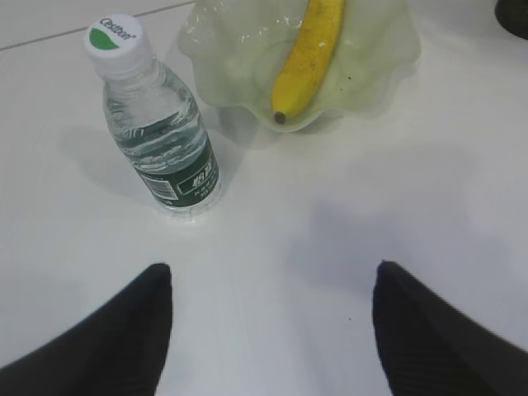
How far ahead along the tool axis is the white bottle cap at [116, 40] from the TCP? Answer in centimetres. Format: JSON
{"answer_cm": 11}

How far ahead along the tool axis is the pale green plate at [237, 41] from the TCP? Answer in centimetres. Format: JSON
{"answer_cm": 35}

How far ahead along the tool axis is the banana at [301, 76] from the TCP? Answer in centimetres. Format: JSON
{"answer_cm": 28}

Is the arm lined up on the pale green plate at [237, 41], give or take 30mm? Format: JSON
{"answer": false}

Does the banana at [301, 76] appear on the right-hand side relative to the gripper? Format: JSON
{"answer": true}

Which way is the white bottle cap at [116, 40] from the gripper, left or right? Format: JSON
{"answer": "left"}

